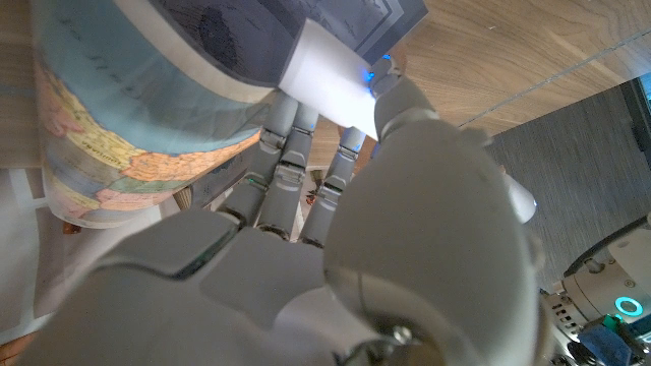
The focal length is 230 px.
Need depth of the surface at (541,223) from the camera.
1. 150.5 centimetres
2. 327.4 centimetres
1. 150.5 centimetres
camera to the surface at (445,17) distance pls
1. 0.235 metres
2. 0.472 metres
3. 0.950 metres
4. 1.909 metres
1. 0.235 metres
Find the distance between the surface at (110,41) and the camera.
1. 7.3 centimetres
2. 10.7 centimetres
2. 10.7 centimetres
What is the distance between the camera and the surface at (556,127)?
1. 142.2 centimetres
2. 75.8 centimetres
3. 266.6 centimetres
1. 142.2 centimetres
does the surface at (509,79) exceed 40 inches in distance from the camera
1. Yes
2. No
2. No
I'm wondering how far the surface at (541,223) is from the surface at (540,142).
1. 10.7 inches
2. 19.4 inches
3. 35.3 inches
2. 19.4 inches
